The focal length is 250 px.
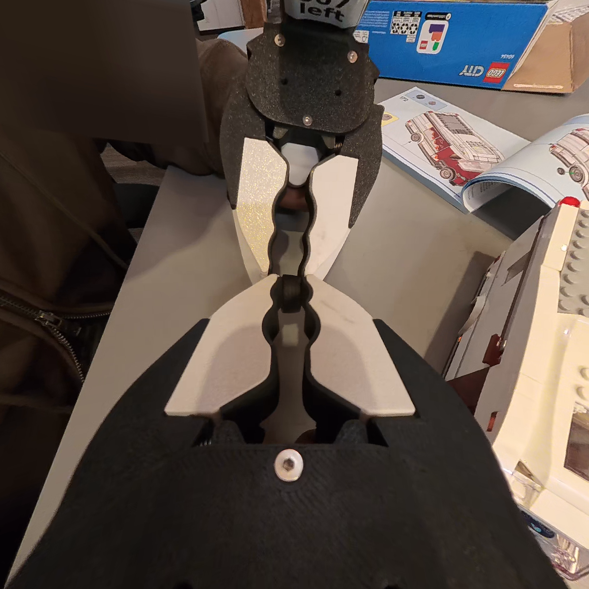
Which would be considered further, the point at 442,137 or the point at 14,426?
the point at 442,137

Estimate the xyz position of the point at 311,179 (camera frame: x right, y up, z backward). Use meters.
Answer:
(0.010, 0.069, -0.147)

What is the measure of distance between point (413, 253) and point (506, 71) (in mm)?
300

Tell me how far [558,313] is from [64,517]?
0.561 ft

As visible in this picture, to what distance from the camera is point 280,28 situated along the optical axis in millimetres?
134

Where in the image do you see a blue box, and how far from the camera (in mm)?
(446, 41), 307 mm

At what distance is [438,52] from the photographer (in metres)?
0.318

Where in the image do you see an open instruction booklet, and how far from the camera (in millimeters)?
(446,143), 277 millimeters

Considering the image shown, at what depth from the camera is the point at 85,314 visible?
0.222 metres

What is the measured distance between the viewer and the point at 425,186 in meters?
0.257

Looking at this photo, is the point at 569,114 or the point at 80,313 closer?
the point at 80,313

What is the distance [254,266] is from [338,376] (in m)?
0.096

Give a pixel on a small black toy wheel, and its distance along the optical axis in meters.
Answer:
[290,294], 0.144 meters

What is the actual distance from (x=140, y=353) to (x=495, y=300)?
255 mm

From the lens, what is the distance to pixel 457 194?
238mm

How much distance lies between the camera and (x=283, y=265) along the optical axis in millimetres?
226

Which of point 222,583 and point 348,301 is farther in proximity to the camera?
point 348,301

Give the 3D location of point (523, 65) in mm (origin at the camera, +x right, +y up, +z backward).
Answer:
(315, 315, -339)

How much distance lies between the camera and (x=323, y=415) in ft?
0.238

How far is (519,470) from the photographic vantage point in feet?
0.279
